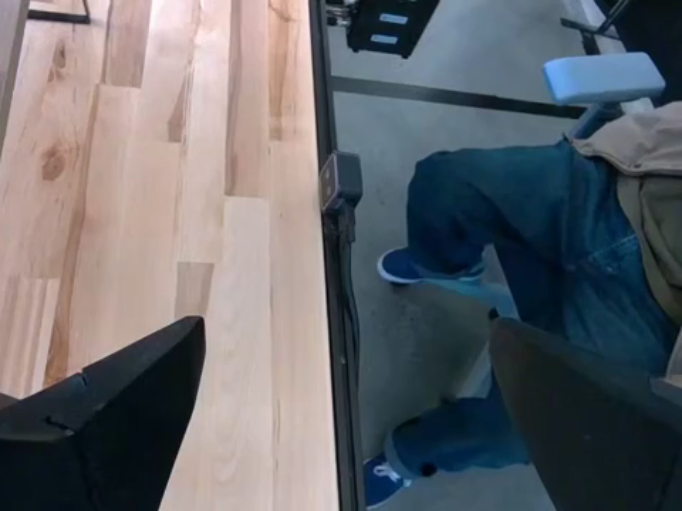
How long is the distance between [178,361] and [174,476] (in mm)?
303

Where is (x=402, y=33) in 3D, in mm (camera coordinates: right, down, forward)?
(103, -376, 785)

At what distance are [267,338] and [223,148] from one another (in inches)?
7.79

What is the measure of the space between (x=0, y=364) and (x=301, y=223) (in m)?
0.275

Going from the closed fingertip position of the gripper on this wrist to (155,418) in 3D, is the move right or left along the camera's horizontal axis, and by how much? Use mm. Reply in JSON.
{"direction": "left", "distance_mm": 36}

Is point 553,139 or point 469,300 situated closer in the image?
point 469,300

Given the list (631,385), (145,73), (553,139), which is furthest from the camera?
(553,139)

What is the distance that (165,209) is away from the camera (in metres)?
0.415

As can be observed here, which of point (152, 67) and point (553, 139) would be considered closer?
point (152, 67)

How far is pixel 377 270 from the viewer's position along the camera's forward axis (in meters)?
1.383

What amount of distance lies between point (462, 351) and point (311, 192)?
1.029m

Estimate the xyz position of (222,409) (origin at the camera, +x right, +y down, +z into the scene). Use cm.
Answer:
(-9.6, 12.4, 36.3)

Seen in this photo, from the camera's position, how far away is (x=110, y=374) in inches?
2.83

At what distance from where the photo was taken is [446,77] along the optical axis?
1.797 m

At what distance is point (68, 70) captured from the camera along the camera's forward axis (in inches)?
17.44

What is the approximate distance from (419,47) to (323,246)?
1.632 meters

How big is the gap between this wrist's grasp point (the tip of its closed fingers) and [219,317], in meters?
0.303

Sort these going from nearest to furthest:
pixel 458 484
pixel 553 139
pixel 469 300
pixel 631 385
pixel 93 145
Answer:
1. pixel 631 385
2. pixel 93 145
3. pixel 458 484
4. pixel 469 300
5. pixel 553 139

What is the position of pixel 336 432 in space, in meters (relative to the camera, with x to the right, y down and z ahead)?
(-0.005, 0.148, 0.383)

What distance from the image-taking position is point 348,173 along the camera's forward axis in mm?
421

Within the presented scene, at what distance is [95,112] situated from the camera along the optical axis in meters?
0.433

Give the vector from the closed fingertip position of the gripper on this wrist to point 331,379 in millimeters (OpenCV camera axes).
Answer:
(-12, 89, 291)

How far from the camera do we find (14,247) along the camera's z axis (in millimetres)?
365

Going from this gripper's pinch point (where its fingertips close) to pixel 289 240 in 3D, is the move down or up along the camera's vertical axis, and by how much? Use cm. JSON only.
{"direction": "up", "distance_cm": 3.4}

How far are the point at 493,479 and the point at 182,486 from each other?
1.112 m

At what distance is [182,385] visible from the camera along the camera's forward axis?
90mm
